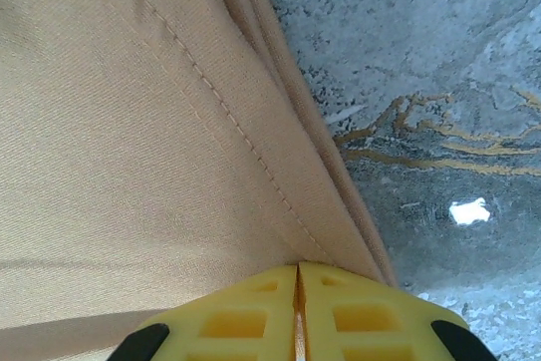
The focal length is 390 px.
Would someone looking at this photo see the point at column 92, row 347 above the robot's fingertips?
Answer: Nope.
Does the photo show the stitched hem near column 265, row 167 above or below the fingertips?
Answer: Above.
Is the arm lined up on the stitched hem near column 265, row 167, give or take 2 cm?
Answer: Nope.
